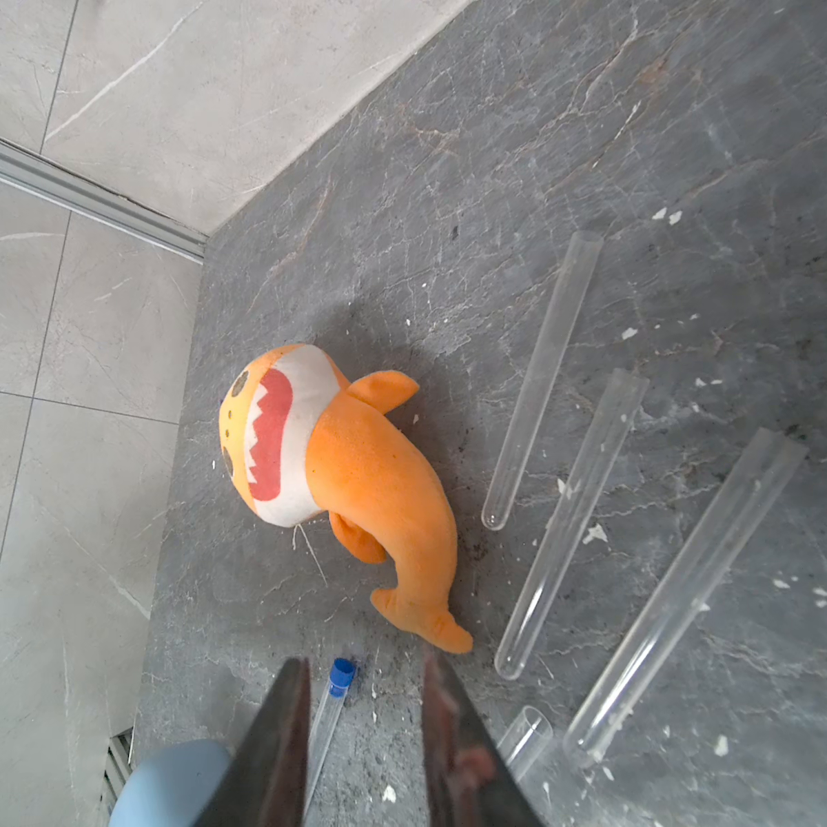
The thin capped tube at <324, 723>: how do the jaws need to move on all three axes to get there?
34 millimetres left, 249 millimetres down, 144 millimetres forward.
